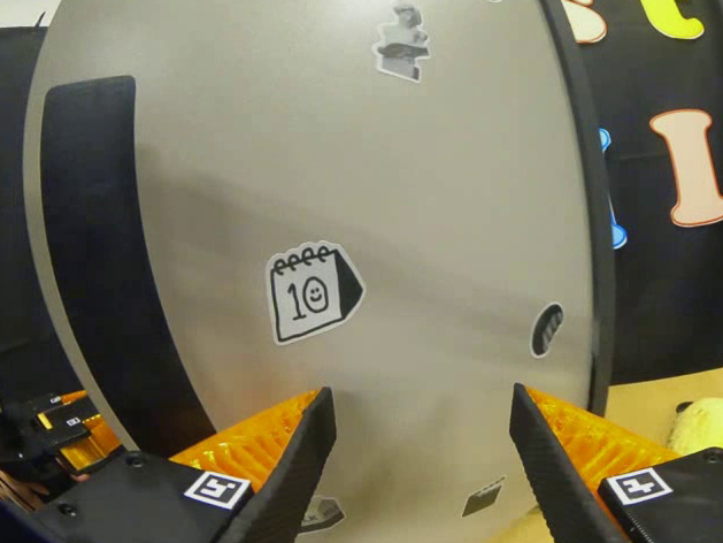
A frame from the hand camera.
Which one is more in the foreground, the surface at (654, 461) or the surface at (627, 130)?
The surface at (654, 461).
Which one is more in the foreground, the surface at (640, 277) or the surface at (606, 367)?
The surface at (606, 367).
Which one is more in the foreground, the surface at (205, 474) or the surface at (629, 308)?
The surface at (205, 474).
So how far away from us is the surface at (638, 2) in this picture?
About 0.464 m.
The surface at (205, 474) is how far from the surface at (640, 277)?
About 0.839 m.
Tell me the distance between the surface at (654, 461) and the surface at (629, 308).
About 0.765 m.
